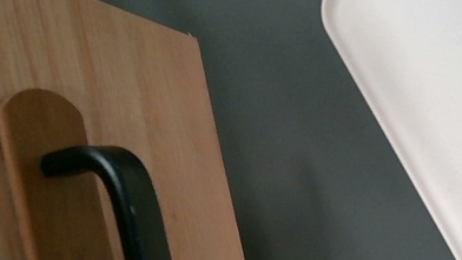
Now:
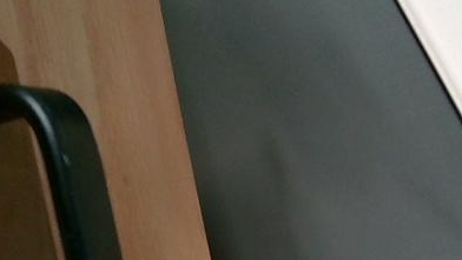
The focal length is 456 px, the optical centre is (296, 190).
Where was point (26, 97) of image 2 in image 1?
moved
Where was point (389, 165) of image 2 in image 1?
[341, 205]
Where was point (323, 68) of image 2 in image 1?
[281, 118]
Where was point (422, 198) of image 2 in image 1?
[371, 236]
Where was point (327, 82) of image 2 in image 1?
[284, 130]
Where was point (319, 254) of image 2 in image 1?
out of view
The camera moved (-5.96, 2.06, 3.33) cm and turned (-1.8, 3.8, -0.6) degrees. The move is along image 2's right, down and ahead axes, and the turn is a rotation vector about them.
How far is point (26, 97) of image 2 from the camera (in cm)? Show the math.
Same point in image 1: it moved, so can't triangulate
Depth ≈ 10.6 cm
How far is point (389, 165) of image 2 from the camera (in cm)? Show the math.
Same point in image 1: (341, 205)
Lens distortion: small
With the camera's turn undone = (341, 205) rotated by (1.8, -3.8, 0.6) degrees = (311, 191)
Parallax in x = 311 - 389 = -78 px
Pixels from centre = 311 - 296 = 15 px
Depth = (focal length × move right - pixels from centre × move ahead) / parallax = (456 × (-5.96) - 15 × 3.33) / (-78) = (-2717.76 - 49.95) / (-78) = -2767.71 / (-78) = 35.5 cm
